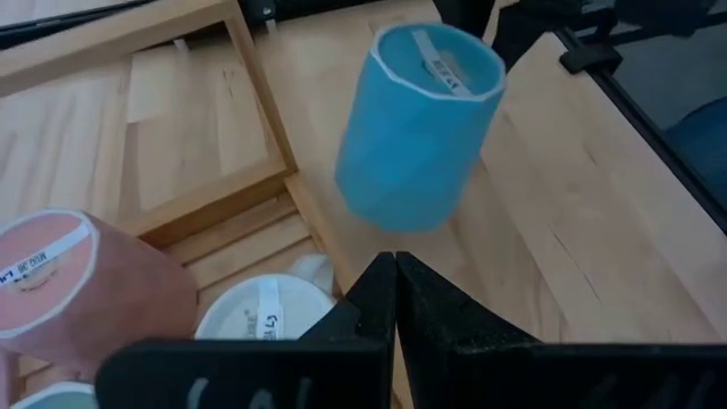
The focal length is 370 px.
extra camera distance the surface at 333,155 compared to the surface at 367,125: 13.5 centimeters
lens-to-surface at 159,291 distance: 22.9 centimeters
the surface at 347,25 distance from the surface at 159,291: 35.3 centimeters
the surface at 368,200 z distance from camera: 23.0 centimeters
